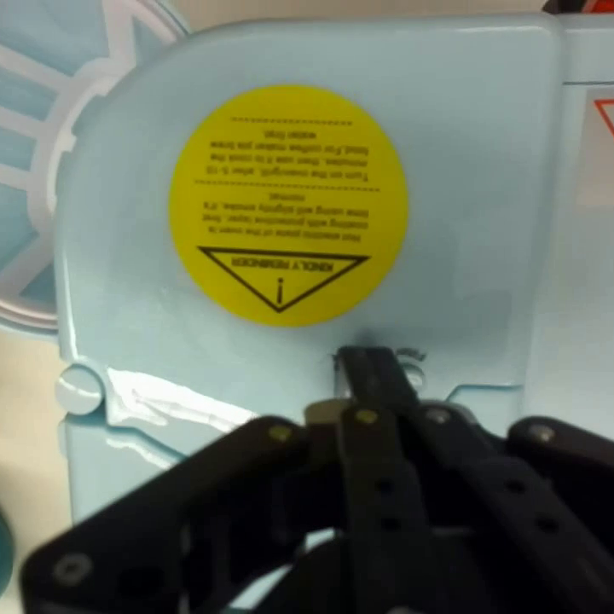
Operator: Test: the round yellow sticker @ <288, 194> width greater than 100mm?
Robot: Nope.
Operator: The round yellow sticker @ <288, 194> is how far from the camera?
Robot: 17.1cm.
